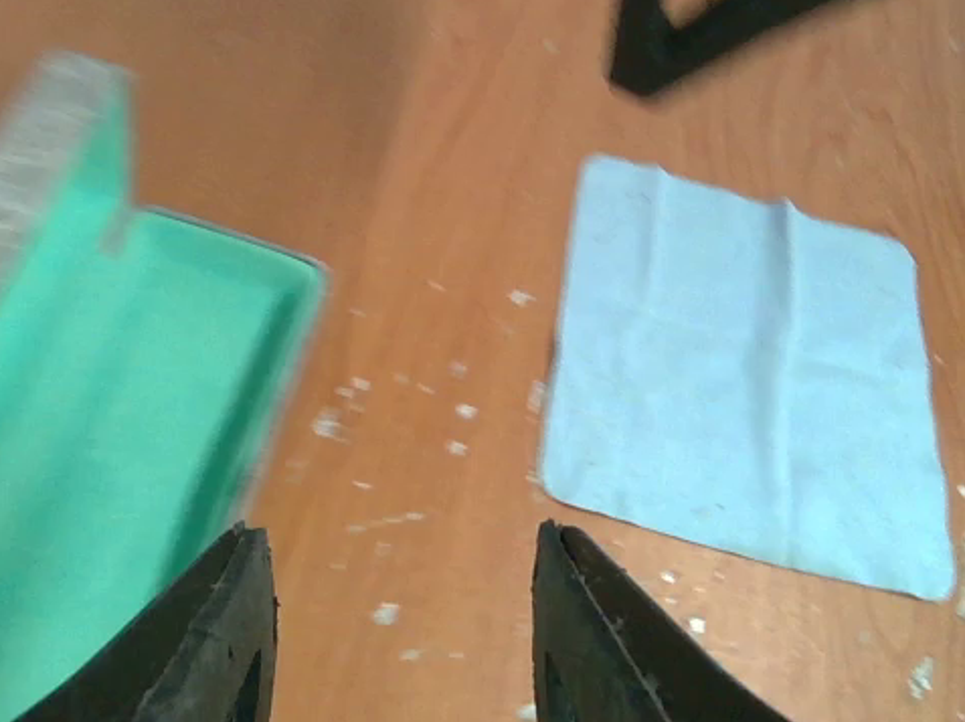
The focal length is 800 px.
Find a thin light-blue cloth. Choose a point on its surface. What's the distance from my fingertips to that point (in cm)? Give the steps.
Where the fingertips would meet: at (403, 577), depth: about 9.5 cm
Thin light-blue cloth: at (737, 405), depth: about 26.4 cm
Ahead = object depth - fingertip depth = 26.4 - 9.5 = 16.9 cm
Right of the fingertips: about 11.4 cm
Down from the fingertips: about 0.5 cm
Distance = sqrt(ahead^2 + right^2 + down^2) = sqrt(16.9^2 + 11.4^2 + 0.5^2) = 20.4 cm
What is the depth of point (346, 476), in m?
0.233
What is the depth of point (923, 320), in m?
0.293
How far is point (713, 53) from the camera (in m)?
0.171
